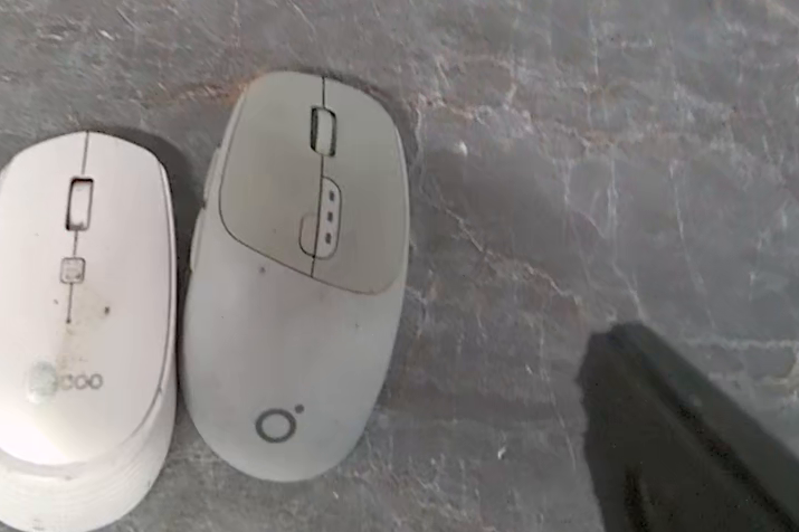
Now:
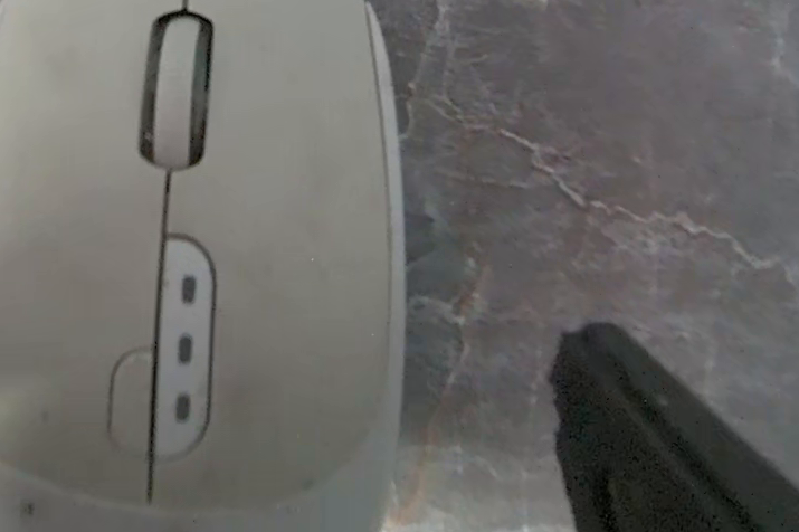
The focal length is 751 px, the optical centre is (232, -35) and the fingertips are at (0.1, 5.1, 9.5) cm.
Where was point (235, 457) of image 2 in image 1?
[346, 266]
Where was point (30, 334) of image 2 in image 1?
[266, 200]
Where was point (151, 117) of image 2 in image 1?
[314, 138]
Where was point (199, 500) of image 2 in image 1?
[331, 281]
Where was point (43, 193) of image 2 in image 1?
[271, 152]
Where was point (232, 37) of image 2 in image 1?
[344, 118]
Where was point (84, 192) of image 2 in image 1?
[289, 154]
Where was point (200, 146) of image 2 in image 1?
[334, 151]
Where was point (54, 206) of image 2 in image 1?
[276, 157]
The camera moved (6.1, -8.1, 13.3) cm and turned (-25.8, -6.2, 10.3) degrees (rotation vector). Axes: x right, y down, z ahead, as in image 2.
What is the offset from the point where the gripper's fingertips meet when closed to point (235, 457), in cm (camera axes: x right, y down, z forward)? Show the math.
Same point in image 1: (346, 266)
Lens distortion: small
Without the rotation = (346, 266) rotated by (25.8, 6.2, -10.3) degrees = (442, -114)
Parallax in y = -114 - 457 = -571 px
Pixels from centre = -114 - (-35) = -79 px
Depth = (focal length · move down - pixels from centre · move ahead) / parallax = (751 · (-8.1) - (-79) · 13.3) / (-571) = (-6083.1 - (-1050.7)) / (-571) = -5032.4 / (-571) = 8.8 cm
Right of the camera ≈ 0.0 cm
Down from the camera ≈ 5.4 cm
Offset = (right, down, depth) - fingertips = (0.0, 5.4, 8.8) - (0.1, 5.1, 9.5) = (-0.1, 0.3, -0.7) cm
Would closing now pinch that exact spot? yes
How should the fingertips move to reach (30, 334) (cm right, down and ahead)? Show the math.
Same point in image 1: (266, 200)
Lens distortion: small
Without the rotation = (266, 200) rotated by (25.8, 6.2, -10.3) degrees = (357, -161)
Parallax in y = -161 - 334 = -495 px
Pixels from centre = -161 - (-35) = -126 px
Depth = (focal length · move down - pixels from centre · move ahead) / parallax = (751 · (-8.1) - (-126) · 13.3) / (-495) = (-6083.1 - (-1675.8)) / (-495) = -4407.3 / (-495) = 8.9 cm
Right of the camera ≈ -2.4 cm
Down from the camera ≈ 4.1 cm
Offset = (right, down, depth) - fingertips = (-2.4, 4.1, 8.9) - (0.1, 5.1, 9.5) = (-2.5, -1.0, -0.6) cm
Would closing now pinch that exact spot? maybe
